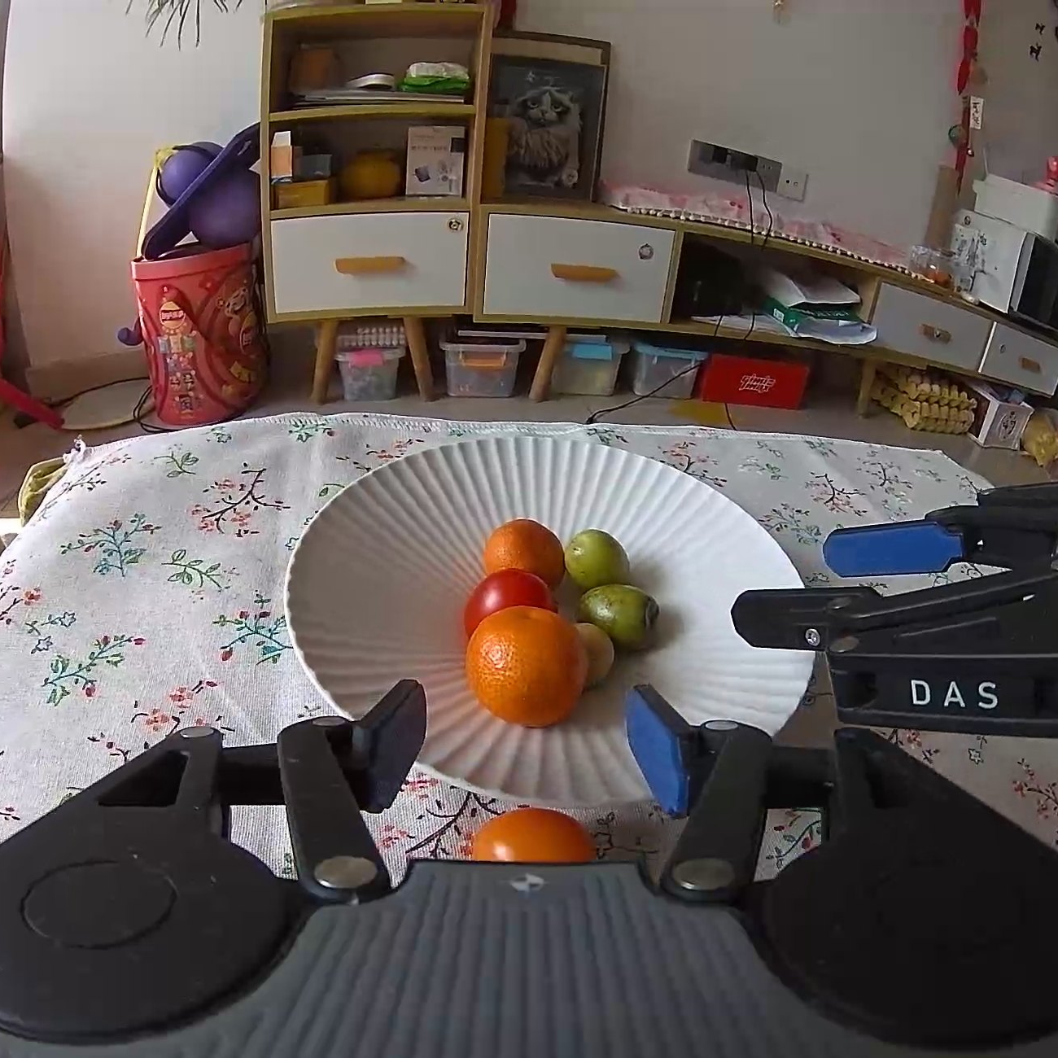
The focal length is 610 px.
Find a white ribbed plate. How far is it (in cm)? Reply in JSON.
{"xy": [383, 570], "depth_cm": 24.8}
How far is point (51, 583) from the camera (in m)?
0.23
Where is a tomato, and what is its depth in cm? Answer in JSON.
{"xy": [505, 589], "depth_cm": 22.7}
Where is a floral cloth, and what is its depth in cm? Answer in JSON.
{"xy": [130, 618], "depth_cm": 23.5}
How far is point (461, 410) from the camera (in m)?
1.17
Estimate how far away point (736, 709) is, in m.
0.20
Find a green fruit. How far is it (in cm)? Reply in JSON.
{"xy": [623, 611], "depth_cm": 23.5}
